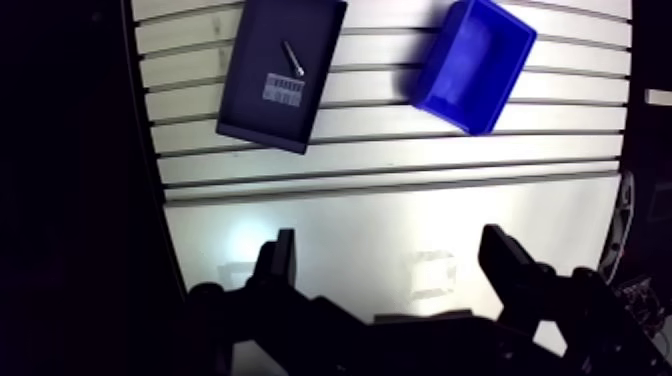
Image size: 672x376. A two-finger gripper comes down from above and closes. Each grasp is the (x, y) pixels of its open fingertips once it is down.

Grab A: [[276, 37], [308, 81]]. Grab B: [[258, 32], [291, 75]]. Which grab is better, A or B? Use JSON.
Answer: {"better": "A", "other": "slips"}

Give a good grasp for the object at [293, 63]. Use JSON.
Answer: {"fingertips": [[280, 65], [304, 52]]}

